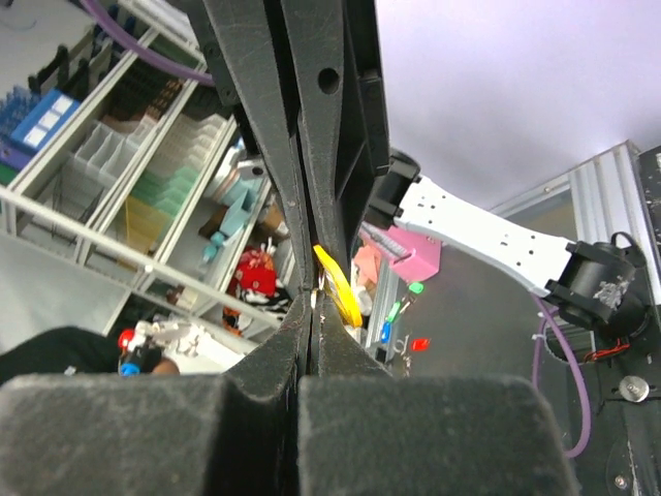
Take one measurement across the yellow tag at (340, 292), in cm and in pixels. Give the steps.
Actual span ≈ 3.4 cm
Opposite edges: (315, 245), (359, 326)
Span in pixels = √((359 - 315)² + (326 - 245)²) = 92 px
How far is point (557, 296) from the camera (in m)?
0.436
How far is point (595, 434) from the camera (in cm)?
47.2
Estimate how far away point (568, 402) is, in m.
0.515
